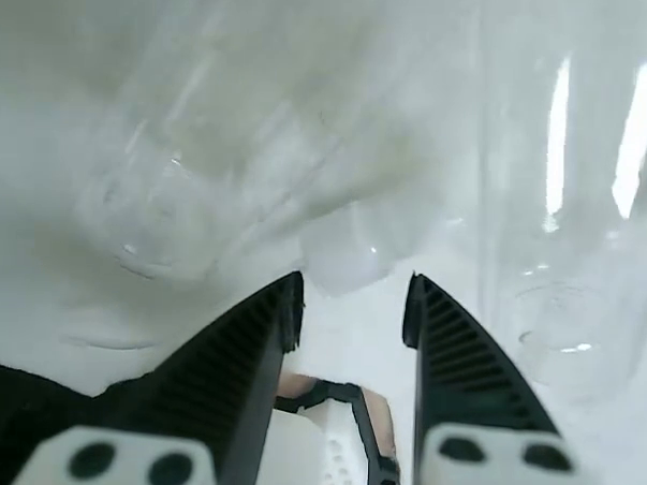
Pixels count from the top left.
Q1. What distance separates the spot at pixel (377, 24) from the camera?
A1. 11.5cm

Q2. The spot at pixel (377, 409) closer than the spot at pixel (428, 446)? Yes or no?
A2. no

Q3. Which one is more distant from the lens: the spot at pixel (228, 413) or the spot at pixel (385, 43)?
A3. the spot at pixel (385, 43)

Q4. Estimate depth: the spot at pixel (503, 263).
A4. 15.5cm

